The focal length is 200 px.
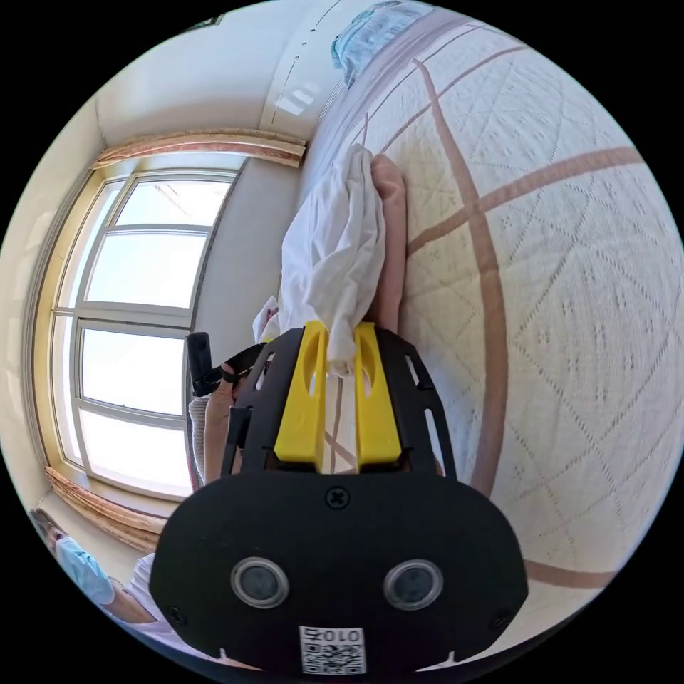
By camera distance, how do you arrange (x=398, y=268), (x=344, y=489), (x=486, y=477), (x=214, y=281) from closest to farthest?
(x=344, y=489)
(x=486, y=477)
(x=398, y=268)
(x=214, y=281)

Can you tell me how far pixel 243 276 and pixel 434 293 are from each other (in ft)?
4.466

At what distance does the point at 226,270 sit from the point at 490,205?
1.450m

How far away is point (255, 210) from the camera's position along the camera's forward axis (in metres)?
1.198

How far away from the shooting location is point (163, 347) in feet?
3.777

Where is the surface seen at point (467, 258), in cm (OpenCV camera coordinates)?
(7.0, -5.1, 9.4)

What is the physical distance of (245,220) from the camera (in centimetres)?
118.1

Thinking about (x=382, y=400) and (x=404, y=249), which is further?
(x=404, y=249)

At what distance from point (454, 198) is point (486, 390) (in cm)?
12.0

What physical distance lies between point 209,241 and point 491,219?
5.261 feet

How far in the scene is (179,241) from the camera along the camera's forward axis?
118.2 centimetres

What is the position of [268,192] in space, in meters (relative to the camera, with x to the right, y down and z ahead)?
(-0.578, -1.210, 1.220)

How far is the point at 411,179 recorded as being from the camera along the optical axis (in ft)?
0.443

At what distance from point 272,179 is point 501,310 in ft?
6.177

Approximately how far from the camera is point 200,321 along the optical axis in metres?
1.115

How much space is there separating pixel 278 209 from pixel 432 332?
1619 millimetres

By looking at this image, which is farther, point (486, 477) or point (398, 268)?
point (398, 268)

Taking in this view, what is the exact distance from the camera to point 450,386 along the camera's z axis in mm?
100

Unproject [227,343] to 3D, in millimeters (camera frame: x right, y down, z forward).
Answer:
(-735, -37, 1163)

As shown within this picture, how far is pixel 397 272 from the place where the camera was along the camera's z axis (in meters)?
0.130

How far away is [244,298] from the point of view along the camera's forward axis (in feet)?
3.905

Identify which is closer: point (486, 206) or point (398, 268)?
point (486, 206)

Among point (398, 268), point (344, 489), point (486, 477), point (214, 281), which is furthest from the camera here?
point (214, 281)
